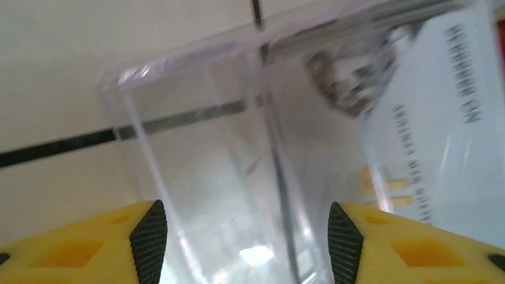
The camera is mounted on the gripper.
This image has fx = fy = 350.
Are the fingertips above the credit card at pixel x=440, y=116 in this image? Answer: no
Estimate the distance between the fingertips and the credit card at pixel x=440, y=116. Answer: 5.9 centimetres
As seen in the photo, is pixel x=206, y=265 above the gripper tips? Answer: no
